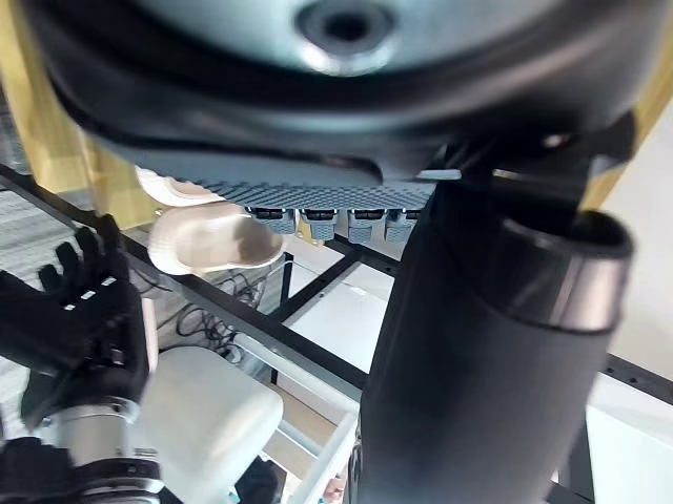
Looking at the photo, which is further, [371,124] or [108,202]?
[108,202]

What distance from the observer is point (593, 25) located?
1.27 inches

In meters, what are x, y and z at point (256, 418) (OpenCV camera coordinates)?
(-0.329, 0.520, 1.088)

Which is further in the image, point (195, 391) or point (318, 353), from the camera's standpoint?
point (195, 391)

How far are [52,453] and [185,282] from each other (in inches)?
8.62

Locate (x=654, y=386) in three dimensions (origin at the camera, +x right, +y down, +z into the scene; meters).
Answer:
(0.433, 0.169, 0.441)

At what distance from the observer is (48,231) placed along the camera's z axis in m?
0.663

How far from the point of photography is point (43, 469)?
0.611ft

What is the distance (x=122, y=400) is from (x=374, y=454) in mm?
271

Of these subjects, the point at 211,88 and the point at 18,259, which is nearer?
the point at 211,88

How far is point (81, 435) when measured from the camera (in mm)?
220

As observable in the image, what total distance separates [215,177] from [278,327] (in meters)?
0.330

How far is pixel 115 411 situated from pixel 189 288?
169mm

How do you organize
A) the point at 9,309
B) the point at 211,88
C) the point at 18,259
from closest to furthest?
the point at 211,88
the point at 9,309
the point at 18,259

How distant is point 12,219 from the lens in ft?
1.948

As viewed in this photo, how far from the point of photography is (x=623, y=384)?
45.7 centimetres

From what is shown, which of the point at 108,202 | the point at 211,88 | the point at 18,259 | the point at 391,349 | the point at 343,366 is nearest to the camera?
the point at 211,88

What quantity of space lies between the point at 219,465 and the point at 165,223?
36.29 inches

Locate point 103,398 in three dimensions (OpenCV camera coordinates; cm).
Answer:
(-19.3, 10.1, 24.3)

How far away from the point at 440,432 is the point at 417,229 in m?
0.036

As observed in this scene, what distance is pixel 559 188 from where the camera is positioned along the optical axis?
43mm

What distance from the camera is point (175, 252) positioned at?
36.4cm

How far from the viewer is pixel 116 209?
45.3 cm
